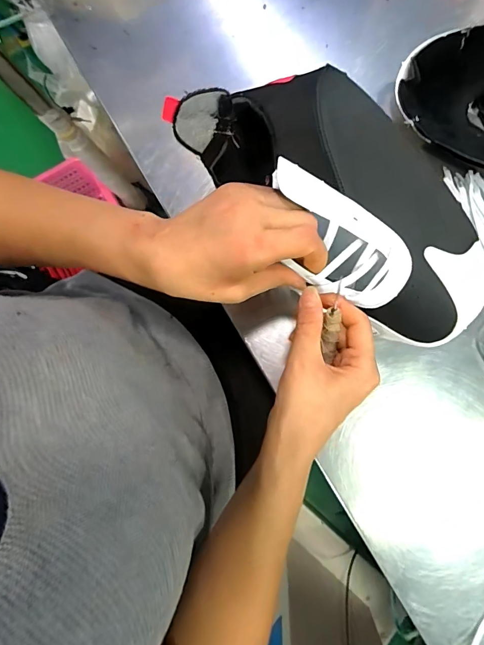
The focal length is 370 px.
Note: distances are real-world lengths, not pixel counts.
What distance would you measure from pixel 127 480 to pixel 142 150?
1.138 feet

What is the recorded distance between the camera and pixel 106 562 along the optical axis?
0.658 ft

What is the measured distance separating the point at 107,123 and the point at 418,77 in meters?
0.84

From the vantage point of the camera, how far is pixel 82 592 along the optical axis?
7.57 inches

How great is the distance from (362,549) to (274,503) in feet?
3.36

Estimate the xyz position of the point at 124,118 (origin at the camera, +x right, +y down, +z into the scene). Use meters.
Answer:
(-0.134, -0.243, 0.424)

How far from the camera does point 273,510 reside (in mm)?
276

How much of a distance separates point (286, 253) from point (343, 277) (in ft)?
0.21

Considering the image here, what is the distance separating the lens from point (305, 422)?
0.26 metres

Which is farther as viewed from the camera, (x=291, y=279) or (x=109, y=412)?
(x=291, y=279)

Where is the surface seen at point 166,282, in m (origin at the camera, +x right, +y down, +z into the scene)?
(-0.049, -0.031, 0.261)

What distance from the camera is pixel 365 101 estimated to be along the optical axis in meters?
0.24

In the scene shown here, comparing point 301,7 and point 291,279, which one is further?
point 301,7

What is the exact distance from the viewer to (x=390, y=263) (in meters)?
0.26

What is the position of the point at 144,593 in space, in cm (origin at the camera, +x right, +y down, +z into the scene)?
(-4.5, 13.0, 21.0)

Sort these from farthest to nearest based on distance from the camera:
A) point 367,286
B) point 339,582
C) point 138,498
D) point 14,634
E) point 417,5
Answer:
point 339,582
point 417,5
point 367,286
point 138,498
point 14,634

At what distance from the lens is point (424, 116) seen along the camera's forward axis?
14.21 inches

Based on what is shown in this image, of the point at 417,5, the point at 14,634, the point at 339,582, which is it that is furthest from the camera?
the point at 339,582

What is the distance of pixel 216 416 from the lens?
0.44m

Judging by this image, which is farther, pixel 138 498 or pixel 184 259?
pixel 184 259

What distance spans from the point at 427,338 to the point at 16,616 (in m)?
0.28

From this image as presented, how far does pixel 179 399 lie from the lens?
0.37 m

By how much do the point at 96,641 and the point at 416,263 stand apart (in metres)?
0.27
